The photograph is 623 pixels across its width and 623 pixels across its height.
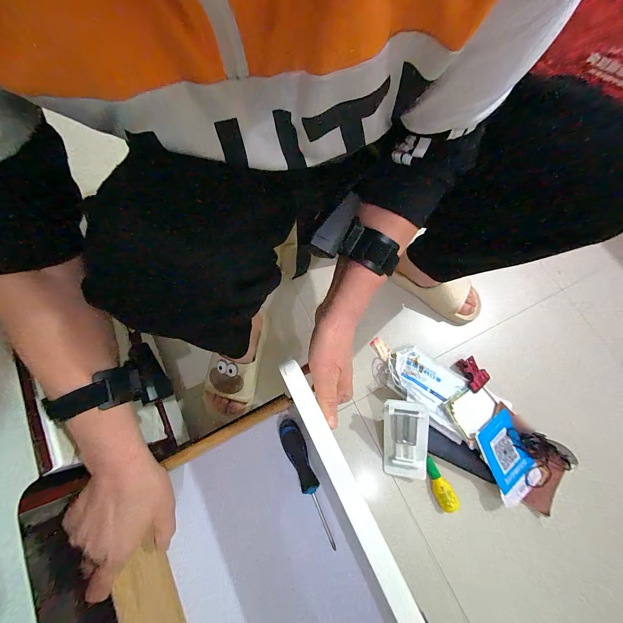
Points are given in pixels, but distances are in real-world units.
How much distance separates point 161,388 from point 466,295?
0.617m

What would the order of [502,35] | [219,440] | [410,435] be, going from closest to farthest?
[502,35] → [219,440] → [410,435]

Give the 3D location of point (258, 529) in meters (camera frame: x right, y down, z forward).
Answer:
(-0.074, 0.307, 0.390)

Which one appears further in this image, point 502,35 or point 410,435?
point 410,435

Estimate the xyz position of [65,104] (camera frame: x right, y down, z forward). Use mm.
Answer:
(-143, -120, 161)

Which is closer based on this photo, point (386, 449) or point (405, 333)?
point (386, 449)

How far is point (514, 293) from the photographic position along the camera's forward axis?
0.836 meters

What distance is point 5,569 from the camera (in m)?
0.182

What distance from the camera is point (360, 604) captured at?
1.158 feet

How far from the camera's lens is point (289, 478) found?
0.427 m

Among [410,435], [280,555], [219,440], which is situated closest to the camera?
[219,440]

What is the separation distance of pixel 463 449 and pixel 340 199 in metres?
0.533

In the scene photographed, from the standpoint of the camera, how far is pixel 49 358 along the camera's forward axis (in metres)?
0.242

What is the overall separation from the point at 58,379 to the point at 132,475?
0.115 meters

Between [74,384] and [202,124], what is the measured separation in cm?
24.8

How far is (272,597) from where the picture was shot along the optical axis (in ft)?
1.172

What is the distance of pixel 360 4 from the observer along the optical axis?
136mm

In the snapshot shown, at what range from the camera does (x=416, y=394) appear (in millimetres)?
556

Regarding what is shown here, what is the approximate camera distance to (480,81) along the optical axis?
181mm

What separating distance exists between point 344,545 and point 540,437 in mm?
477

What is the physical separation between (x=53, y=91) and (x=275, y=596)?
0.539 meters

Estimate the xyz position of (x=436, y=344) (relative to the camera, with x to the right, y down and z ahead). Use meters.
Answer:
(0.294, 0.077, 0.651)
